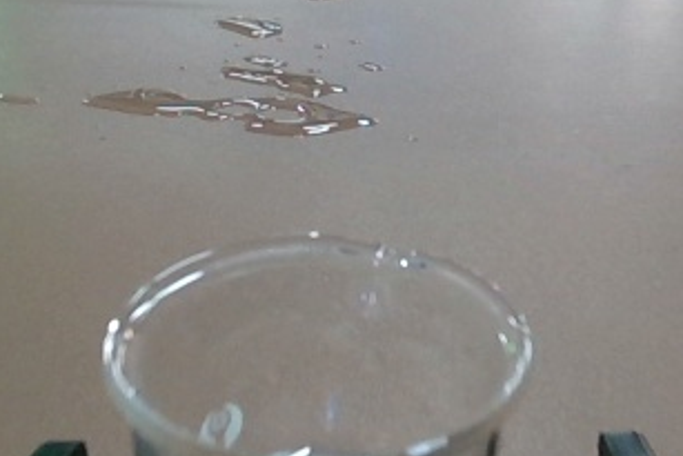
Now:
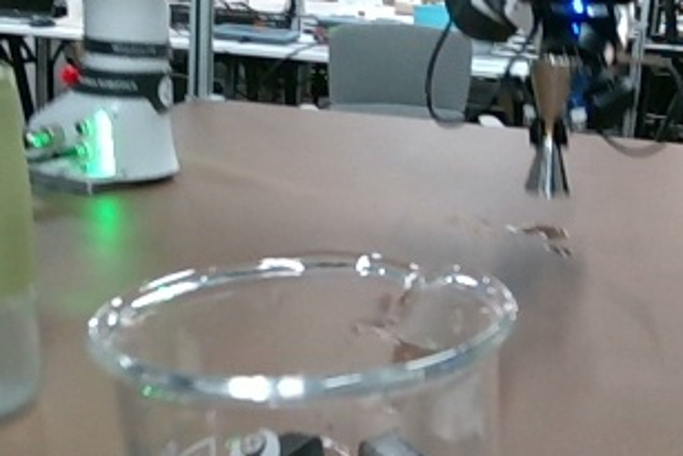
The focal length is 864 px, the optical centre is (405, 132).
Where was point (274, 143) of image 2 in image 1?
out of view
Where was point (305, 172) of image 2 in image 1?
out of view
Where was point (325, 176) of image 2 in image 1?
out of view
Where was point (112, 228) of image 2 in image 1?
out of view
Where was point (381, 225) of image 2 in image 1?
out of view
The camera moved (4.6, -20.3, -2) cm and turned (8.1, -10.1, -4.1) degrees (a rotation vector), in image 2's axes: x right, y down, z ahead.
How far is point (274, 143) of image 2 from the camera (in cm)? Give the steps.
Match in image 1: out of view, so can't triangulate
Depth by eye: about 143.4 cm
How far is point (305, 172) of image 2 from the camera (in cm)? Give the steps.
Match in image 1: out of view, so can't triangulate
Depth by eye: about 126.4 cm
